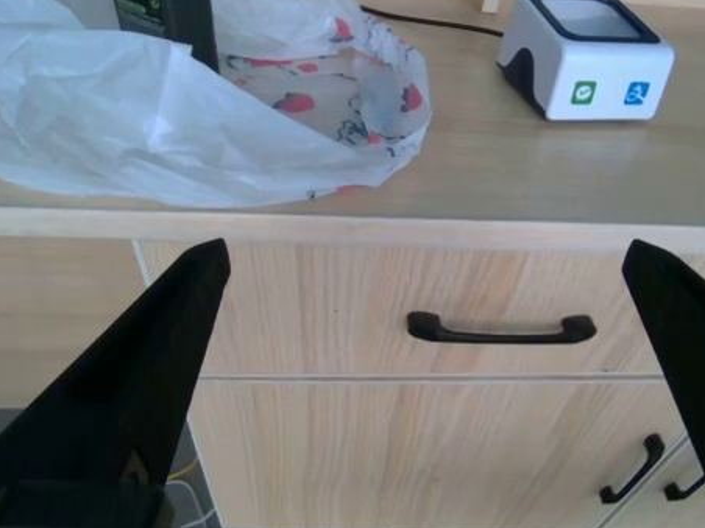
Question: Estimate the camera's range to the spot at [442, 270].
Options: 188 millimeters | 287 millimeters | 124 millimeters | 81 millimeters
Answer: 287 millimeters

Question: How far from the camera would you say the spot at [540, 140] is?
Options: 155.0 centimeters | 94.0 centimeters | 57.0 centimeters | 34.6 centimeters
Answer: 34.6 centimeters

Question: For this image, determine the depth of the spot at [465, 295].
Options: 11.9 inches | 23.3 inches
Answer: 11.9 inches

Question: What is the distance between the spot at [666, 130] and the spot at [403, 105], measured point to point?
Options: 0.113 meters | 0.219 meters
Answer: 0.219 meters

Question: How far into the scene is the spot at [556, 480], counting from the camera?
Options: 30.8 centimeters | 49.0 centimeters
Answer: 49.0 centimeters

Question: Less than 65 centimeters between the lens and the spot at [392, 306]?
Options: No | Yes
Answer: Yes

